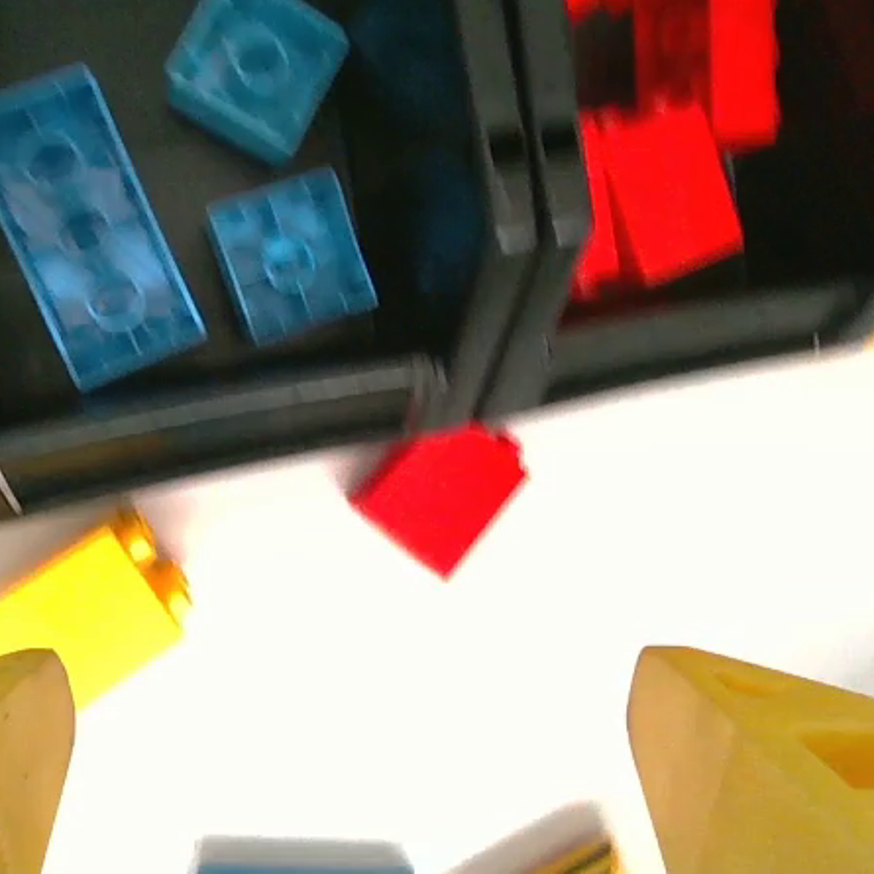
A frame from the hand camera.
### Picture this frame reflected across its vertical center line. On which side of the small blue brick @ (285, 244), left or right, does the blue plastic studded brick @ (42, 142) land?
Right.

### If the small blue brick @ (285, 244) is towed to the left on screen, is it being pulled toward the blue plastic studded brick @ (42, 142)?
Yes.

